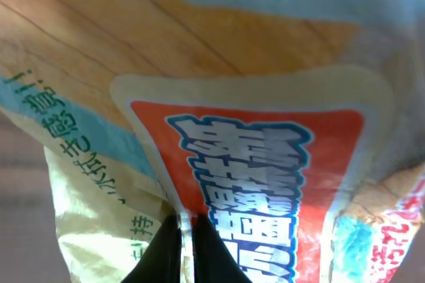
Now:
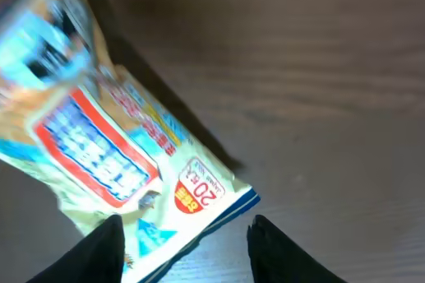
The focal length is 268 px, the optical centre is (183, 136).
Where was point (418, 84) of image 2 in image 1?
out of view
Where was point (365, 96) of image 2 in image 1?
out of view
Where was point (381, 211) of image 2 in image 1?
out of view
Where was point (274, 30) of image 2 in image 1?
out of view
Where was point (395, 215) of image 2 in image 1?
out of view
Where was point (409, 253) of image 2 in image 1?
out of view
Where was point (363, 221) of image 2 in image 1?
out of view
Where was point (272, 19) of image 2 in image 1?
out of view
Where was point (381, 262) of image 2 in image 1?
out of view
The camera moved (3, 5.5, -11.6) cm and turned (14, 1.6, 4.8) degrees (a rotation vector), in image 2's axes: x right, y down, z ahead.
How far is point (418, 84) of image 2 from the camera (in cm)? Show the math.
Match in image 1: out of view, so can't triangulate
Depth ≈ 24.5 cm
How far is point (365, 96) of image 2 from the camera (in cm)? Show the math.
Match in image 1: out of view, so can't triangulate
Depth ≈ 24.0 cm
